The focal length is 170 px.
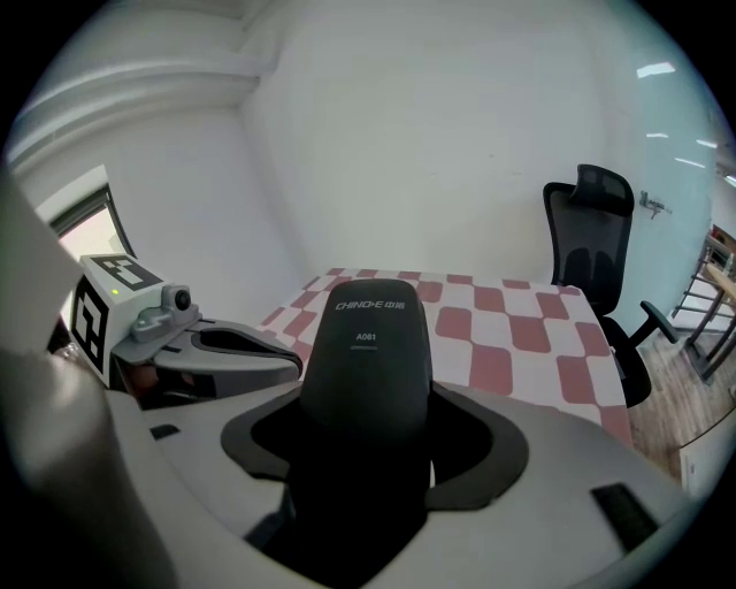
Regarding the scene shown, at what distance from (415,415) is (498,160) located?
3.262 ft

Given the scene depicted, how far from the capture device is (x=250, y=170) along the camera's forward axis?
39.80 inches

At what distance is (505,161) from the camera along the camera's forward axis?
0.548 meters

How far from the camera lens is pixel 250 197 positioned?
1.063m

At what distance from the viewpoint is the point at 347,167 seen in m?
0.854

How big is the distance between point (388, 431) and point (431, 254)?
40.43 inches

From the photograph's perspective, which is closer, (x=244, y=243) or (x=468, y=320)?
(x=468, y=320)

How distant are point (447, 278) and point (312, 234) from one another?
112.3 cm

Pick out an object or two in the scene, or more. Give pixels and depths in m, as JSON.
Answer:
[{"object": "handset", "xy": [372, 345], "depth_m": 0.082}]

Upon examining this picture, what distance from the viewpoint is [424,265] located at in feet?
3.394

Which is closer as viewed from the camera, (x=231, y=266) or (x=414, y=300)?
(x=414, y=300)

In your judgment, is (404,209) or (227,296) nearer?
(404,209)

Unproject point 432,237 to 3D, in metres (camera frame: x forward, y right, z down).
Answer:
(0.919, 0.352, -0.320)

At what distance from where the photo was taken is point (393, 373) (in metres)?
0.074

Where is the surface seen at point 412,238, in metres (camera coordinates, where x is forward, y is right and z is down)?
(0.973, 0.245, -0.326)

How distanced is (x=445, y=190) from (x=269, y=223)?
1.297m

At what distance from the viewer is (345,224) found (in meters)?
1.094

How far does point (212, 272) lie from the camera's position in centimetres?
90.5
